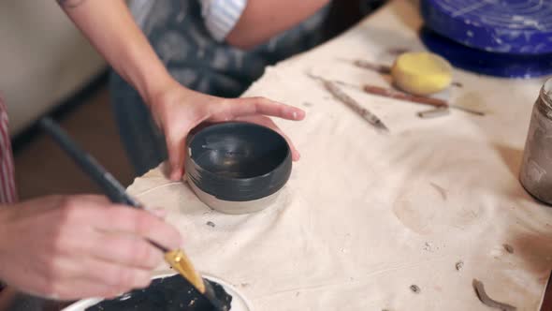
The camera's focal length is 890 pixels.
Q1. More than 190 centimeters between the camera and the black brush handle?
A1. No.

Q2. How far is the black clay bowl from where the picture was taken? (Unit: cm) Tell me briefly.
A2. 96.1 centimeters.

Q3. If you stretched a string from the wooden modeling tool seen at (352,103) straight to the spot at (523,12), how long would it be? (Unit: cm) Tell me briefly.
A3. Close to 26.4 centimeters.

